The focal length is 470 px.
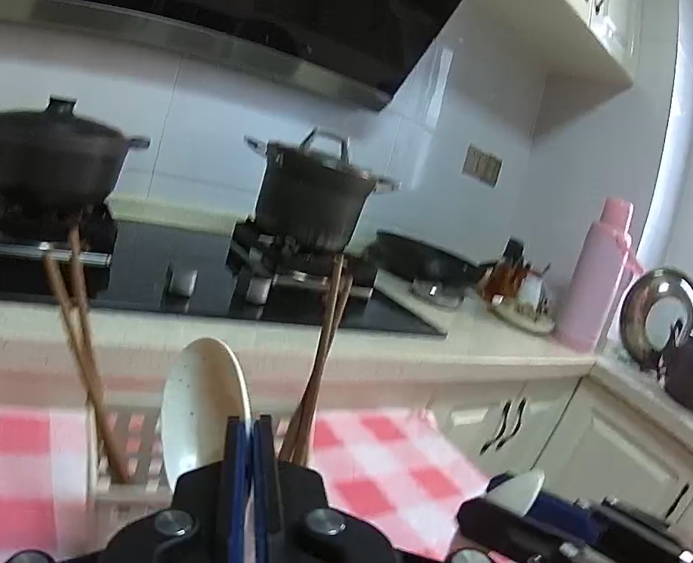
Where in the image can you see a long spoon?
(204, 402)

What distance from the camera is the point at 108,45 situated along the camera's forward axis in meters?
0.77

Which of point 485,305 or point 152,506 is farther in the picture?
point 485,305

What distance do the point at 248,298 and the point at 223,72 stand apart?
59.1 centimetres

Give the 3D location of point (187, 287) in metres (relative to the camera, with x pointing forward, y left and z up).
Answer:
(0.545, 0.193, -0.006)

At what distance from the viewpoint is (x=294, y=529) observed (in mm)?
79

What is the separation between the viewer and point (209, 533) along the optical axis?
2.99 inches

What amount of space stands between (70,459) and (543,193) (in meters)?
1.56

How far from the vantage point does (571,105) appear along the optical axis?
140.2 centimetres

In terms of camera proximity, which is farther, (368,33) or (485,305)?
(485,305)

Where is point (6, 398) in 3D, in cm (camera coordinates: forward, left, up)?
(36.4, 33.5, -11.4)

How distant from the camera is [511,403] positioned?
918 mm

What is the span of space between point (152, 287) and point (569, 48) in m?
1.35

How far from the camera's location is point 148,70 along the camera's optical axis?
2.736 ft

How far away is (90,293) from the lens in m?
0.48

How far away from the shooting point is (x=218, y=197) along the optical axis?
102.4cm

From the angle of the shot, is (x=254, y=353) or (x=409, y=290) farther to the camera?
(x=409, y=290)

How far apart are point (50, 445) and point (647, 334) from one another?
4.793 feet
